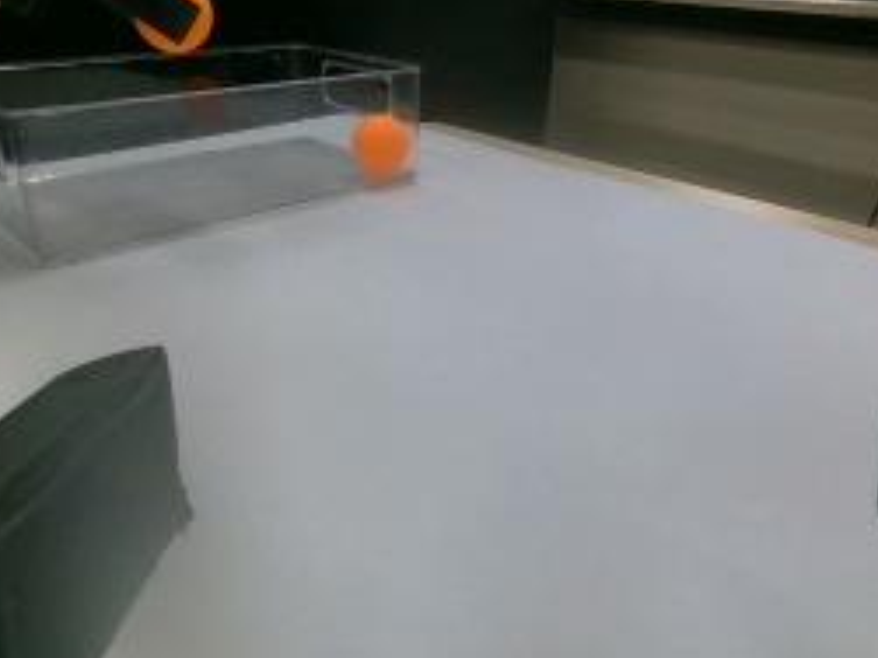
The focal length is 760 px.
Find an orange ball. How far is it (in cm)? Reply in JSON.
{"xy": [383, 134], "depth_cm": 49.5}
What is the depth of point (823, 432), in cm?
26.4
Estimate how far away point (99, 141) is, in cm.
37.2
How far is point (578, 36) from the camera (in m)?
1.795
